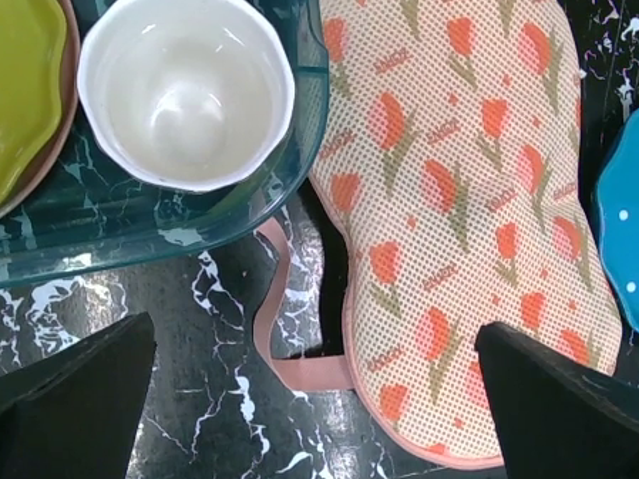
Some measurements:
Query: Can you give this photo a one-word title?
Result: Tabletop
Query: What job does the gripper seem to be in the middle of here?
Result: Possibly tidying or sorting household items
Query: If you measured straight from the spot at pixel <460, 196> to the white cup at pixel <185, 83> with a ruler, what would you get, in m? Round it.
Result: about 0.17 meters
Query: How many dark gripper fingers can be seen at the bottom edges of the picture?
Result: Two fingers
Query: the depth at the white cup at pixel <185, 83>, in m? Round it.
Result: about 0.22 meters
